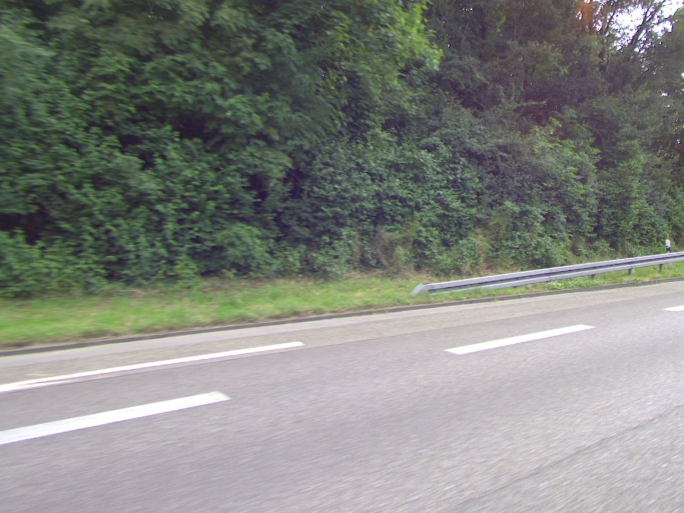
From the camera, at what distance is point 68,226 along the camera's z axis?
10.2 meters

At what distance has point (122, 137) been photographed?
1103cm

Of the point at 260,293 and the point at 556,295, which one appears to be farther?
the point at 556,295

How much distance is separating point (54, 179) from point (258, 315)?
13.2 feet

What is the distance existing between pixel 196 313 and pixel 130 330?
1.10m

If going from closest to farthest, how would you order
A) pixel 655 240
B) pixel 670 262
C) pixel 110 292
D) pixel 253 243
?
1. pixel 110 292
2. pixel 253 243
3. pixel 670 262
4. pixel 655 240

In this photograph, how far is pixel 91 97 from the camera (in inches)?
407

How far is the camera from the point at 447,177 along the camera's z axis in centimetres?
1565

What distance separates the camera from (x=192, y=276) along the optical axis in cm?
1100

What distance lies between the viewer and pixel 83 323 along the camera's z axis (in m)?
7.90

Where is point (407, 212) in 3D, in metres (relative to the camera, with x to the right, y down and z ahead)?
(1.69, -1.09, 14.41)

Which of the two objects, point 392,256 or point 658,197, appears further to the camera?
point 658,197

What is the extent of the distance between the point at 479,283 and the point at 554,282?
2.59 meters

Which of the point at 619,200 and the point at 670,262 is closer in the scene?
the point at 670,262

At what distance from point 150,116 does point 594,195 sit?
49.6 ft

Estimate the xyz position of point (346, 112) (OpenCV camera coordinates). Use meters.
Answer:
(0.14, -3.77, 15.34)

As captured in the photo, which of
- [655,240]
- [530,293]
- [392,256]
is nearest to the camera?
[530,293]

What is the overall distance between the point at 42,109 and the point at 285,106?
4.24m

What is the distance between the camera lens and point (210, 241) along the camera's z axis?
37.0ft

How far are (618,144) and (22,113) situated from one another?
19896 millimetres

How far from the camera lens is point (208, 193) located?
11.1m

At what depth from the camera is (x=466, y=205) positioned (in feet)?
51.7

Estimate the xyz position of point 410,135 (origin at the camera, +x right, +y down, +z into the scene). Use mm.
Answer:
(2014, -3422, 16454)
